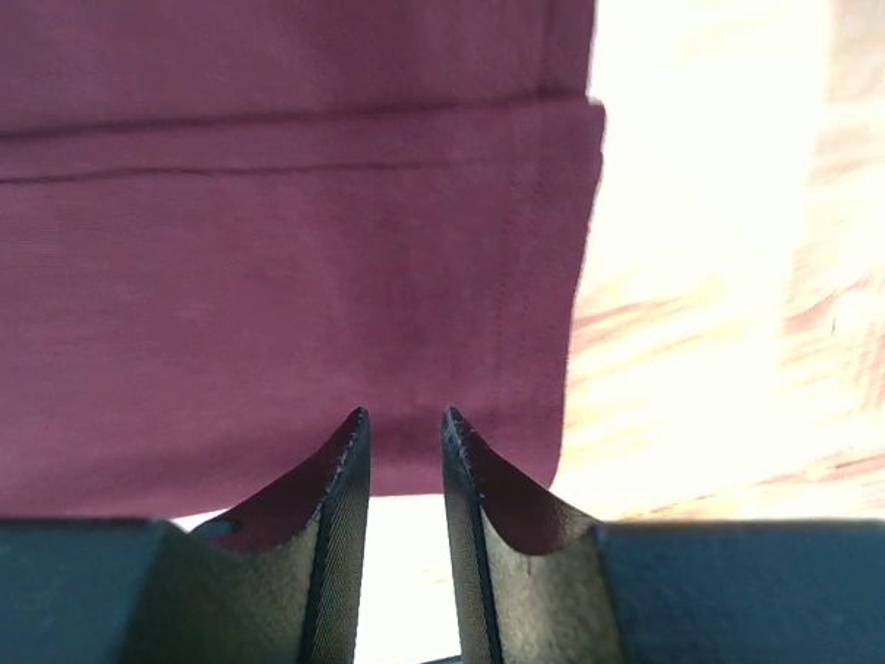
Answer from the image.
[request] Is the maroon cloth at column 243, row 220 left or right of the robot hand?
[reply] To bring the tool in line with the maroon cloth at column 243, row 220, nudge it left.
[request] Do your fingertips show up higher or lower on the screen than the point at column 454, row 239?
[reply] In the picture, the fingertips appear lower than the point at column 454, row 239.
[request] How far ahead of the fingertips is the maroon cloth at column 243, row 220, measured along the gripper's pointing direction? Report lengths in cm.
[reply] In the pointing direction, the distance still to close between the jaws and the maroon cloth at column 243, row 220 is 2.9cm.
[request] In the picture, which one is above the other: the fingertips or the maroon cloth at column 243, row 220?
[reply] The maroon cloth at column 243, row 220 appears above the fingertips in the picture.
